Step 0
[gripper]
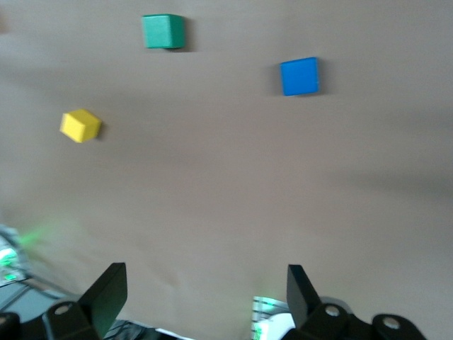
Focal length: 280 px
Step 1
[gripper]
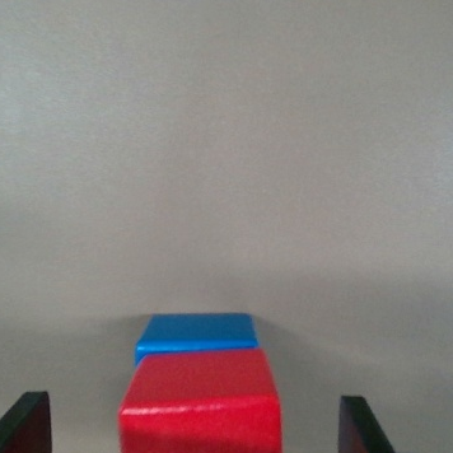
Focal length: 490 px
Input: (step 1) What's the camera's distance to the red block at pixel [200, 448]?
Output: Approximately 144mm
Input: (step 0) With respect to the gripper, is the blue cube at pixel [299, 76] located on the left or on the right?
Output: Right
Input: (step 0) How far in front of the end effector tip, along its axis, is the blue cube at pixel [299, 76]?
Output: Approximately 263mm
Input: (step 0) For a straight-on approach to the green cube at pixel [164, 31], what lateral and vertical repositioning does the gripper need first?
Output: Left: 90mm, then up: 251mm
